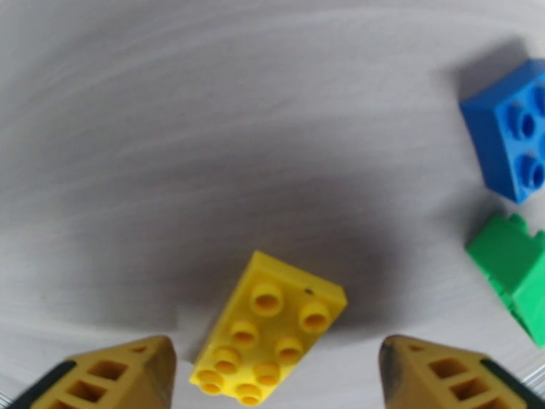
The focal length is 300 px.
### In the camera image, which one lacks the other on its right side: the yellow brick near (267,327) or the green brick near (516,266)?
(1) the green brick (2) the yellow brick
1

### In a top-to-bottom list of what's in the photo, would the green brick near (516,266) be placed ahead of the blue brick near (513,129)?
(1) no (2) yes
1

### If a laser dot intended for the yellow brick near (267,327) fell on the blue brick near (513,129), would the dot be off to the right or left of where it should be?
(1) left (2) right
2

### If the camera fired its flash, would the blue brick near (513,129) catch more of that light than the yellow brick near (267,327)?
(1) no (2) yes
2

